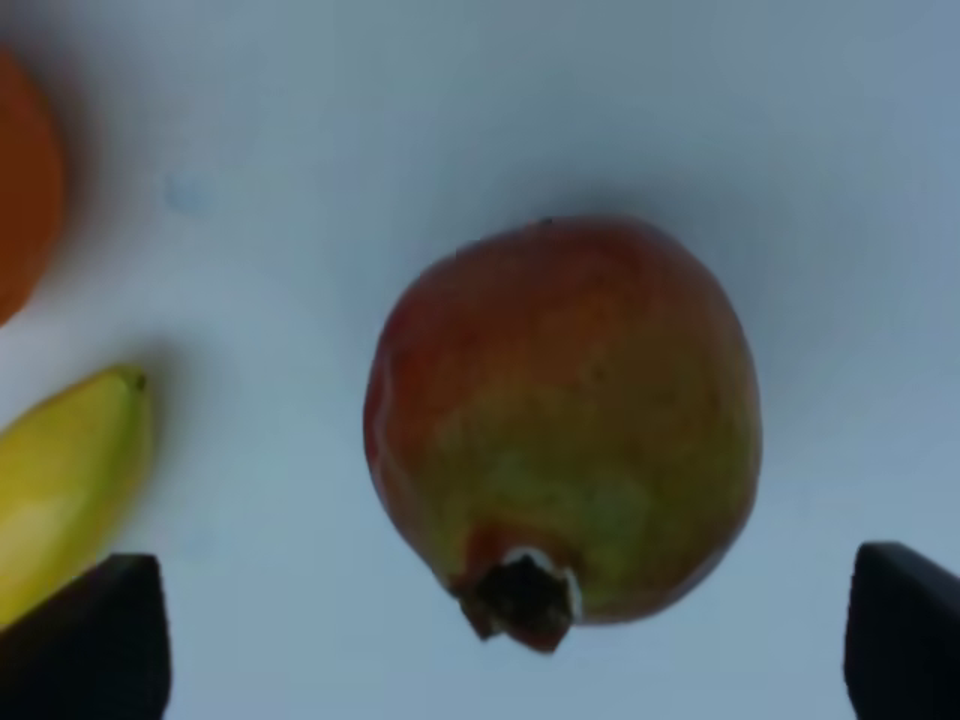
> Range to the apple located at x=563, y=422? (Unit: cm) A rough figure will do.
about 15 cm
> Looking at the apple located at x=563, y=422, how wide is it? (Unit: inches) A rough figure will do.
about 3 in
